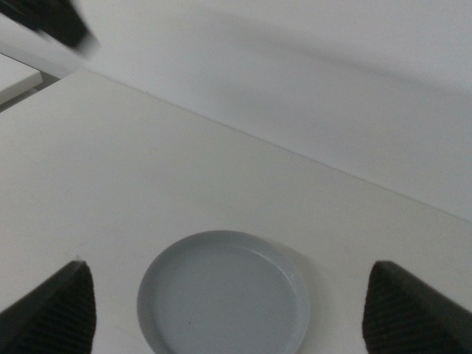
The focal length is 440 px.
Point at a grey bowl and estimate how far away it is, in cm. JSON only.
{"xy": [224, 301], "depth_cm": 50.8}
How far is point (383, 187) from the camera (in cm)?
65.2
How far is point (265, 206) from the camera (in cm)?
61.5
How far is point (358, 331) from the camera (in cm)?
48.4
